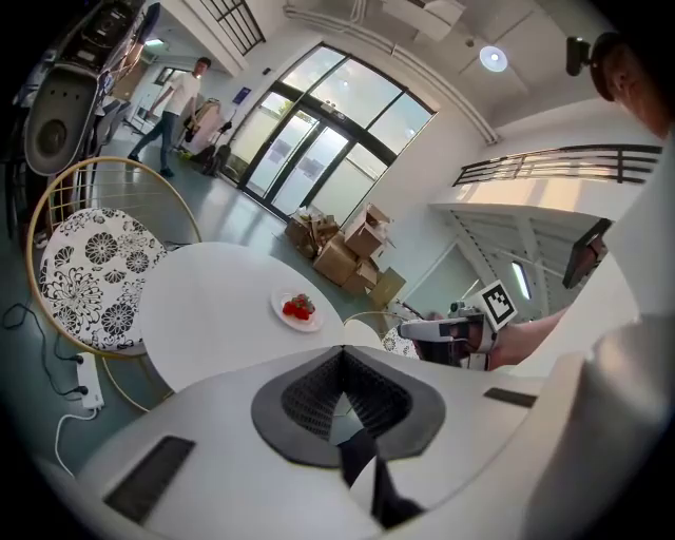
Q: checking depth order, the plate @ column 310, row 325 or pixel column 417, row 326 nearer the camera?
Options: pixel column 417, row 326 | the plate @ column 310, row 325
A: pixel column 417, row 326
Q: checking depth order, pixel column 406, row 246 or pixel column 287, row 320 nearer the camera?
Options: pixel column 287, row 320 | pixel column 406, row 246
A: pixel column 287, row 320
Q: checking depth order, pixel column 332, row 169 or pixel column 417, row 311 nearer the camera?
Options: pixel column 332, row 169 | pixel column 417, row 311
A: pixel column 332, row 169
